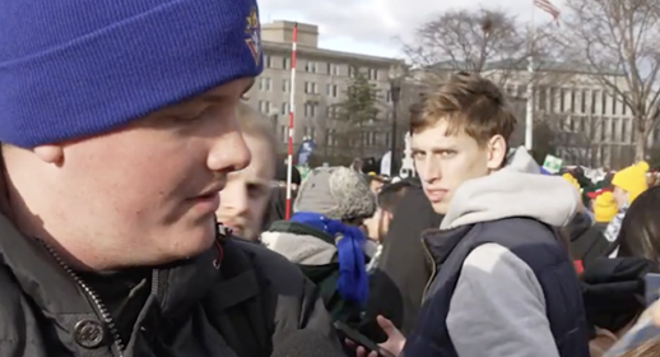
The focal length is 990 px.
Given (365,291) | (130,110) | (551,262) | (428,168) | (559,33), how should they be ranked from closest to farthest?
(130,110), (551,262), (428,168), (365,291), (559,33)

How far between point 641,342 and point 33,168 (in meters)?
1.63

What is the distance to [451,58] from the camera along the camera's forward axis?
134 ft

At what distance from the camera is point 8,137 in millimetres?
1685

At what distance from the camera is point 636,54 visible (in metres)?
29.6

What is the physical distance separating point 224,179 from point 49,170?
293 millimetres

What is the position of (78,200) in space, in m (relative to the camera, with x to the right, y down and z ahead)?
(-0.41, 0.04, 1.65)

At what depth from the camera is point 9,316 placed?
154cm

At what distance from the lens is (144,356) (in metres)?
1.61

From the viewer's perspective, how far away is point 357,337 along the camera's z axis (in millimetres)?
2313

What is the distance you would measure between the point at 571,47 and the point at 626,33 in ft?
7.84

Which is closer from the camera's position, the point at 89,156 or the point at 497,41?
the point at 89,156

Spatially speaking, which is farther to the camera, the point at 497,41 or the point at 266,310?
the point at 497,41

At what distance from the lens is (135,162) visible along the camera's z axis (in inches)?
64.4

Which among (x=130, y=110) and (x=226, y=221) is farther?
(x=226, y=221)

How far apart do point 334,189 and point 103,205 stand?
4151 millimetres

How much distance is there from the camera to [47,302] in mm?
1586

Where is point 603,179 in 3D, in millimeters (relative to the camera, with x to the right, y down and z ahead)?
(7746, 16, 27873)

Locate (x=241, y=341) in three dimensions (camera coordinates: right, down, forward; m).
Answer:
(-0.17, 0.30, 1.86)

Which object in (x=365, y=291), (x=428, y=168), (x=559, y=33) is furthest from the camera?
(x=559, y=33)

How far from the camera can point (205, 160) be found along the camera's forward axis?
1.68 metres

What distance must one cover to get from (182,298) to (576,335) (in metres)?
2.22

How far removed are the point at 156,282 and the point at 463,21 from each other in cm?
3963
